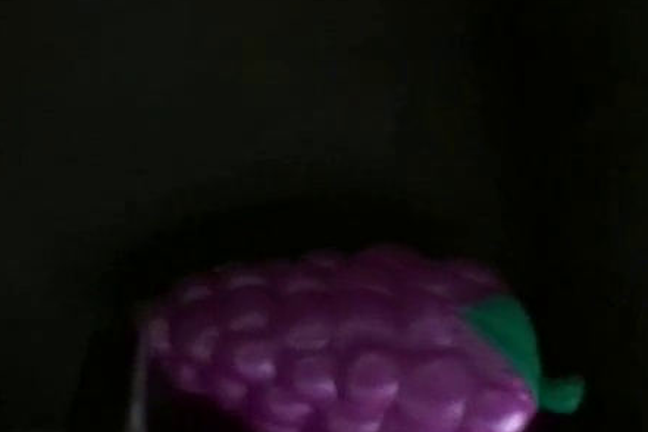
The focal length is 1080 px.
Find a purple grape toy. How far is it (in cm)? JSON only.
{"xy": [363, 351], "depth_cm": 19.5}
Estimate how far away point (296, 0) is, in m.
0.215
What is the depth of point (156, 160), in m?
0.219
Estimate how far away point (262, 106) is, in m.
0.221
